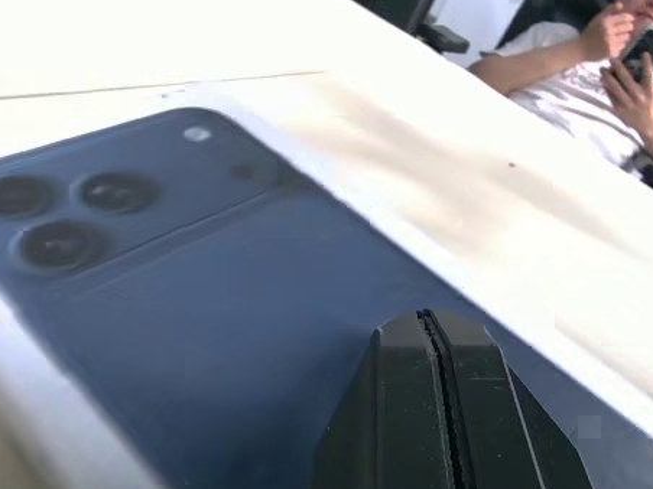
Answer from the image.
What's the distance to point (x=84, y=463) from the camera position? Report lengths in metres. Looks like 0.089 m.
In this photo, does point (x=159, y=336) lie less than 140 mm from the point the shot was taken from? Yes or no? Yes.
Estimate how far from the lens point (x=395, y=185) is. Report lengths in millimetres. The depth is 293 mm.
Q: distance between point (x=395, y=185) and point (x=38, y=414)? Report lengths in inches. Approximately 8.7 in.
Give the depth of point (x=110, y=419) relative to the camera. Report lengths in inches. The depth is 3.7 in.
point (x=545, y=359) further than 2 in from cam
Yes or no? Yes.
